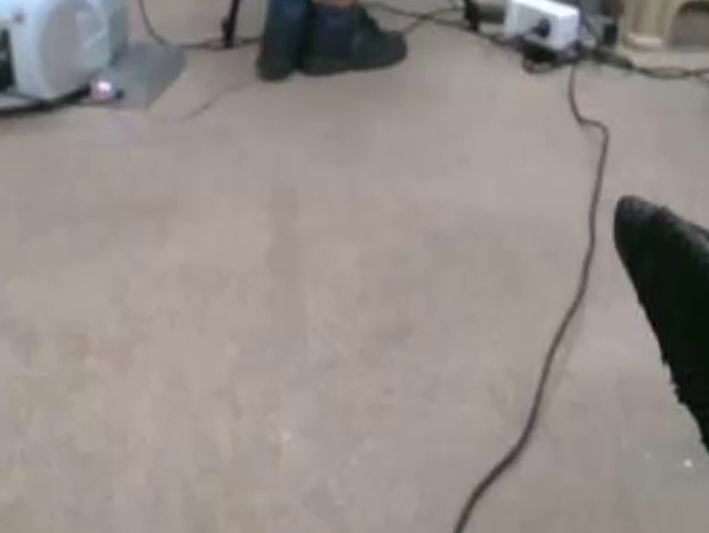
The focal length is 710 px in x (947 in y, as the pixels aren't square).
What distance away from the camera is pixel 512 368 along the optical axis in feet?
3.163

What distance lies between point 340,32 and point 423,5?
48.2 cm

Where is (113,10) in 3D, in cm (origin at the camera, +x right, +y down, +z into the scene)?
(-56.7, -45.2, 159.9)

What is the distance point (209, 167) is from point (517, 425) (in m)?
0.711

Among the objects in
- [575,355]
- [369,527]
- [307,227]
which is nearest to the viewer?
[369,527]

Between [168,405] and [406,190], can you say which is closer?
[168,405]

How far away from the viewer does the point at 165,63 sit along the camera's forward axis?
66.67 inches

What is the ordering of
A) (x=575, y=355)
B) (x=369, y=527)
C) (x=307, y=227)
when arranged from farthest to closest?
1. (x=307, y=227)
2. (x=575, y=355)
3. (x=369, y=527)

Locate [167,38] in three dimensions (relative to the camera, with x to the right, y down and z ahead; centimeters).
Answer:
(-51.0, -46.6, 187.6)

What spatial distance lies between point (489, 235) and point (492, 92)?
0.504 meters

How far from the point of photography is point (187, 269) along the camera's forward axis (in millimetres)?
1099

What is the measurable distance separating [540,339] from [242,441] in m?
0.420

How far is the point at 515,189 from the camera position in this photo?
1310 millimetres

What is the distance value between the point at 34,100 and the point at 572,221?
1.125 metres

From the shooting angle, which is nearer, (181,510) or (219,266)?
(181,510)

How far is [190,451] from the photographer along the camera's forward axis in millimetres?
835

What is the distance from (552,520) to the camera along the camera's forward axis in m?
0.790

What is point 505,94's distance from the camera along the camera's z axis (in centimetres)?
162.3

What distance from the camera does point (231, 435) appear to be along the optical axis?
0.853 m

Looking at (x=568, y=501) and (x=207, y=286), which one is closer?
(x=568, y=501)

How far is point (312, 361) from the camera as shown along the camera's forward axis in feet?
3.140

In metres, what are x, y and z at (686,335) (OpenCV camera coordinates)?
(0.050, 0.008, 0.119)

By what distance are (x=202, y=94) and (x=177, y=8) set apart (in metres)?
0.569
